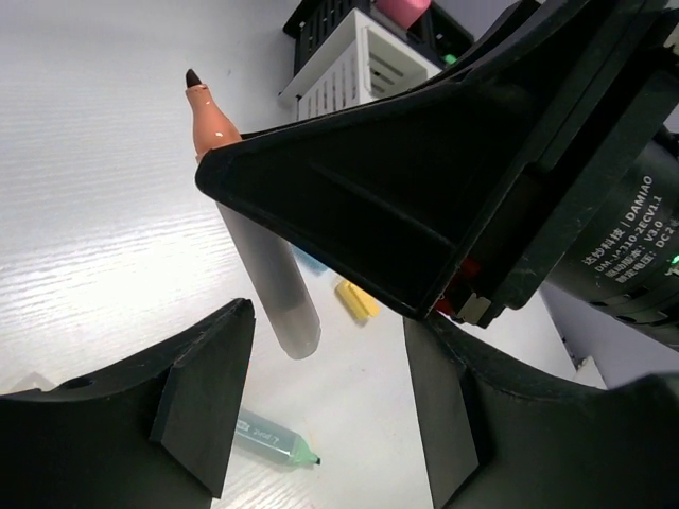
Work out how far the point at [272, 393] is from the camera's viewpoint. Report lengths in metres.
It's about 0.321 metres away.
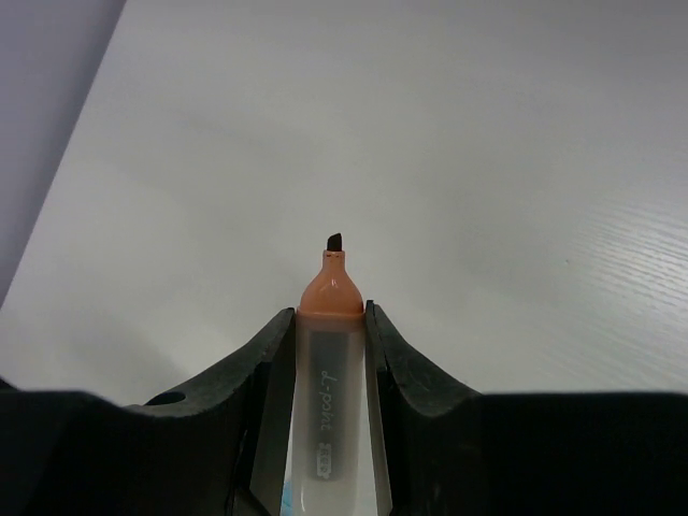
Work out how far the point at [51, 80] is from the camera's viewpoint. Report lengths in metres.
It's about 0.484 metres away.
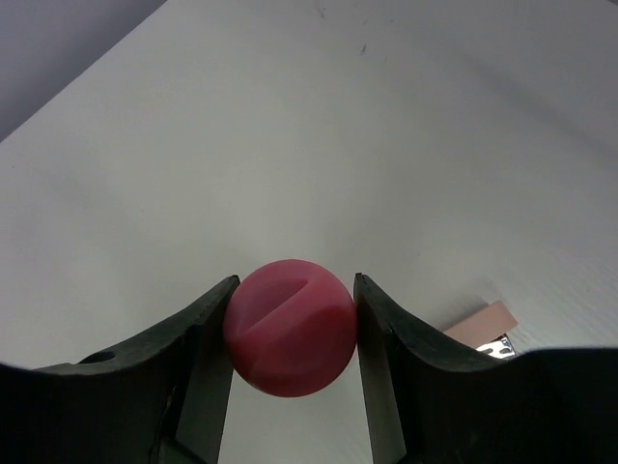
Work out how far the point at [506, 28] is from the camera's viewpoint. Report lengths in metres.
It's about 0.262 metres away.
